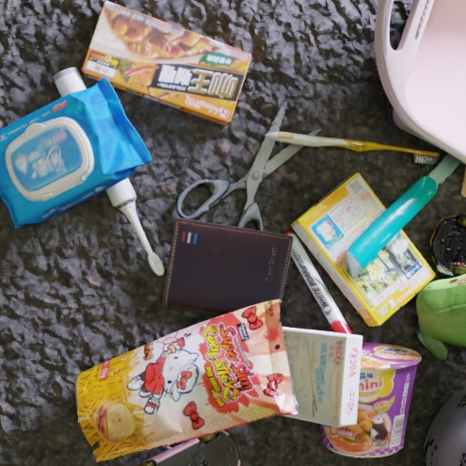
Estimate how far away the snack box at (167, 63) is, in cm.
86.9
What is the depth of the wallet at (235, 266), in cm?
87.9
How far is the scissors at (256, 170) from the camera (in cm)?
89.5
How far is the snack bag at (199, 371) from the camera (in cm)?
82.5
